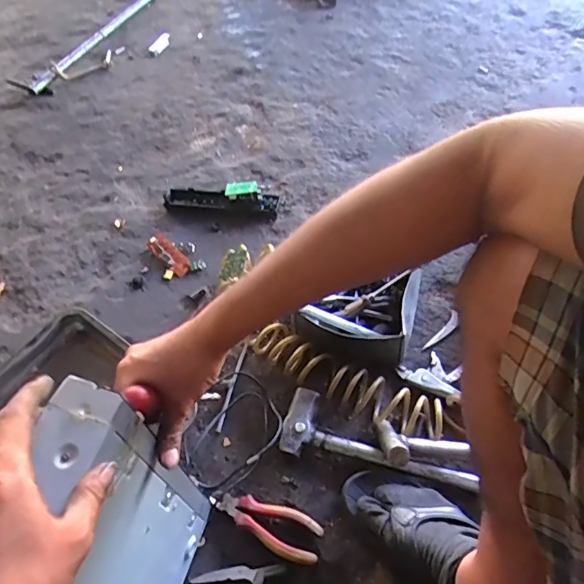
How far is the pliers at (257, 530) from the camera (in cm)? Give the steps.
Edge pixels: (211, 502), (317, 555)
True size across the view ≈ 17.2 cm
Apparent size = sqrt((317 - 211)^2 + (555 - 502)^2) = 119 px
Focal length ≈ 490 px
Depth = focal length * true size / apparent size = 490 * 17.2 / 119 = 70.8 cm
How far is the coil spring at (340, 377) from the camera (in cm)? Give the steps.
Edge pixels: (252, 337), (442, 429)
True size across the view ≈ 35.3 cm
Apparent size = sqrt((442 - 252)^2 + (429 - 337)^2) = 211 px
Depth = focal length * true size / apparent size = 490 * 35.3 / 211 = 82.0 cm
